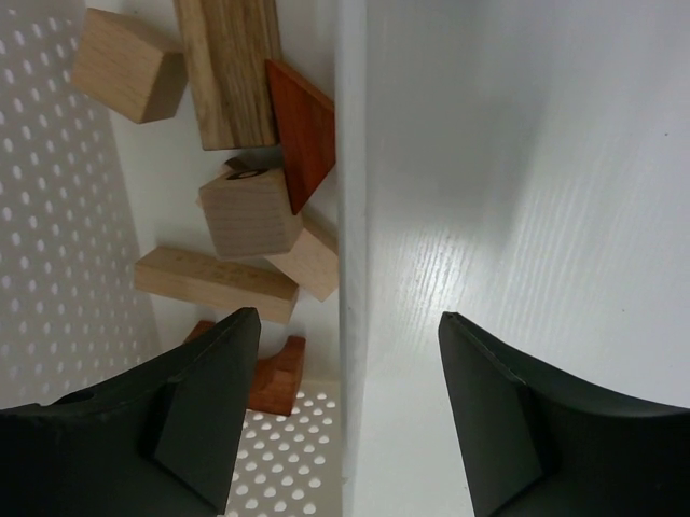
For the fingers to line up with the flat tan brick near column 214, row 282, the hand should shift 6 cm to the left.
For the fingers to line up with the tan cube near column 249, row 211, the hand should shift 4 cm to the left.
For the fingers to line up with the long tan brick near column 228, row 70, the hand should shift 4 cm to the left.
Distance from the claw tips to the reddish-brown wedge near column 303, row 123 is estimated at 8 cm.
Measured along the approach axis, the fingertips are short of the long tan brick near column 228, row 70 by 7 cm.
